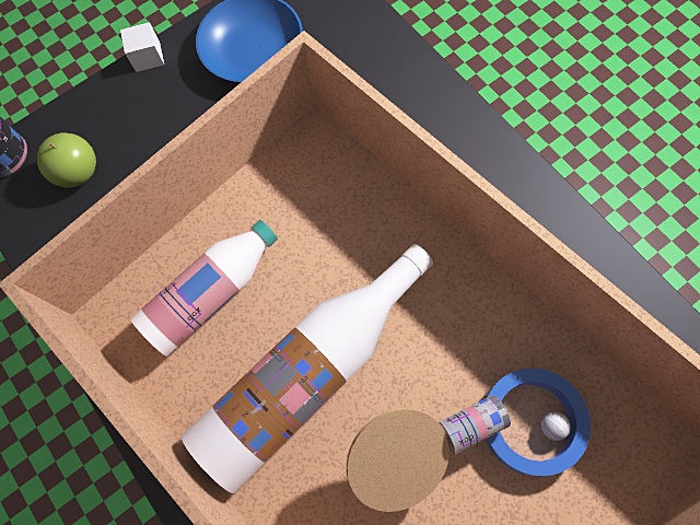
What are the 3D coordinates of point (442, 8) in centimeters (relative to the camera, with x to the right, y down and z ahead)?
(23.9, -65.7, 160.2)

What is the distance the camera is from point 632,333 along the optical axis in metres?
0.571

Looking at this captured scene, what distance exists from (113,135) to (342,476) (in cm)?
49.8

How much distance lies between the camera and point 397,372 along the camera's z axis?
0.657m

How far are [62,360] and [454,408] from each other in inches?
15.02

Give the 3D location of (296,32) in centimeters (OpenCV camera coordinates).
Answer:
(-6.7, -29.2, 78.7)

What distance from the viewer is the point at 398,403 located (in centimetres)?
64.6

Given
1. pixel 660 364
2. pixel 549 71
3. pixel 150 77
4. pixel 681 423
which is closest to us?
pixel 660 364

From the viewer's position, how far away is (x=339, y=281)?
694mm

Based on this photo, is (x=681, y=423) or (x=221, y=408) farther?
(x=681, y=423)

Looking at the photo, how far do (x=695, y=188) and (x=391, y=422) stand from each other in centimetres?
116.4

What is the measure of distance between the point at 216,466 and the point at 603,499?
1.228ft

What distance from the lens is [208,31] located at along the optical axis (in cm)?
79.7

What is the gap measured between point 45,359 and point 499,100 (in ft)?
3.936

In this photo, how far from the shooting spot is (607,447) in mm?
621

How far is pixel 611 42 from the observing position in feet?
5.051

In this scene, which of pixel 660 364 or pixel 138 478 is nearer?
pixel 660 364

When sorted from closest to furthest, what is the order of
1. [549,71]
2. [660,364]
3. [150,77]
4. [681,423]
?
[660,364], [681,423], [150,77], [549,71]

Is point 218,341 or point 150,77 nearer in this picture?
point 218,341

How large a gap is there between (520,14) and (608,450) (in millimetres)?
1276

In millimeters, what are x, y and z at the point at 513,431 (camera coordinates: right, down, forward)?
(166, 172, 631)

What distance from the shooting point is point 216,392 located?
2.167 feet

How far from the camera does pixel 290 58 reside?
66.5 cm
